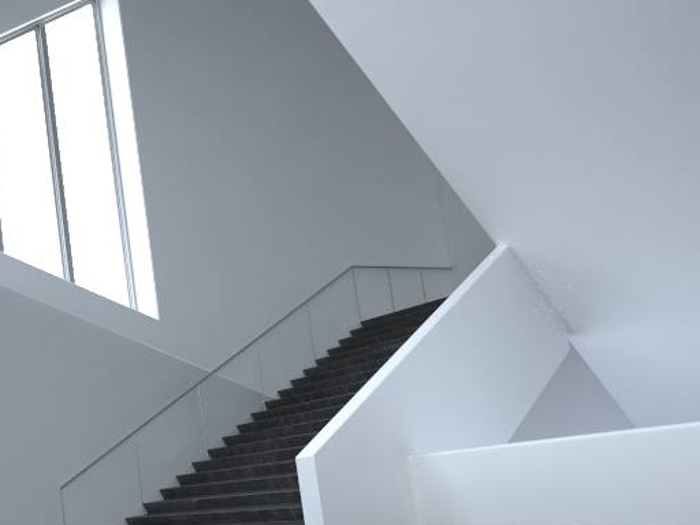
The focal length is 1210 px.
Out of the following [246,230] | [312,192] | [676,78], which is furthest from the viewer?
[312,192]

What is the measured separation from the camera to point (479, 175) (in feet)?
51.9

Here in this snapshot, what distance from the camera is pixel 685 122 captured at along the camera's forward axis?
12.4 m

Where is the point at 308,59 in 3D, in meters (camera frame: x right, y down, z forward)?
(-0.84, -4.06, 24.16)

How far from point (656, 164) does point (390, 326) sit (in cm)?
903

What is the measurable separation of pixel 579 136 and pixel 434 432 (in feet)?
12.4

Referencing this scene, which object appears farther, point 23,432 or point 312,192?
point 312,192

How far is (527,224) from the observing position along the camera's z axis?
16.3 metres

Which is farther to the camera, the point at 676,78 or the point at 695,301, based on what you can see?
the point at 695,301

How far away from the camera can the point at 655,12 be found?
1114 centimetres

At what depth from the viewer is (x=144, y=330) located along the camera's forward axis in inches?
765

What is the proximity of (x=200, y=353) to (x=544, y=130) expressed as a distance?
27.7 ft

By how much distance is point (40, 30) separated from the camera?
775 inches

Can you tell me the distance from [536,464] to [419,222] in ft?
46.9

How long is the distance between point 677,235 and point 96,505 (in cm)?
930

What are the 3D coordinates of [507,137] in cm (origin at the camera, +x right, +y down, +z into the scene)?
(187, -149, 1455)

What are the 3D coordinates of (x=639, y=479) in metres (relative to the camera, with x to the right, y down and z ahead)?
(2.53, 1.90, 10.83)

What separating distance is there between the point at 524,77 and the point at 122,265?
30.1 ft

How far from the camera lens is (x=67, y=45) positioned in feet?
66.3

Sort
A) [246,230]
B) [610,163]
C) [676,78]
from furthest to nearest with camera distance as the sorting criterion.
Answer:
[246,230]
[610,163]
[676,78]

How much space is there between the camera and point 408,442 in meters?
13.7

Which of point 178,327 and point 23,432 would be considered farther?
point 178,327

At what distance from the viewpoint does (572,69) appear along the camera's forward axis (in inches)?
496
